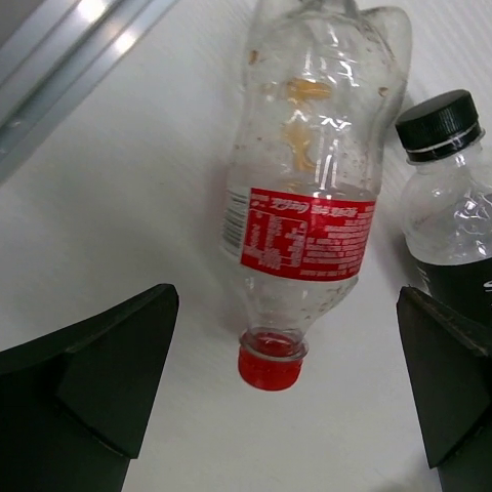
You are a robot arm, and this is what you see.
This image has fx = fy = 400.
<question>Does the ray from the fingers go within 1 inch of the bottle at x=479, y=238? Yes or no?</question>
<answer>No.</answer>
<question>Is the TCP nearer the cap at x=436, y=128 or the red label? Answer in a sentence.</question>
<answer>Comparing distances from the fingertips to the cap at x=436, y=128 and to the red label, the shorter one belongs to the red label.</answer>
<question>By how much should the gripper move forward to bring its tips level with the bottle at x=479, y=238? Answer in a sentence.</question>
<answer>Only counting the approach direction, the bottle at x=479, y=238 is forward of the fingertip plane by 1.0 inches.</answer>
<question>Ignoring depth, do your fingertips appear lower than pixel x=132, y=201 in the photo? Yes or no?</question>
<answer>Yes.</answer>
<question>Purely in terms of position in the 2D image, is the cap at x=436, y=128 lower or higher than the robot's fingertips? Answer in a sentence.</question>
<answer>The cap at x=436, y=128 is higher in the 2D image.</answer>
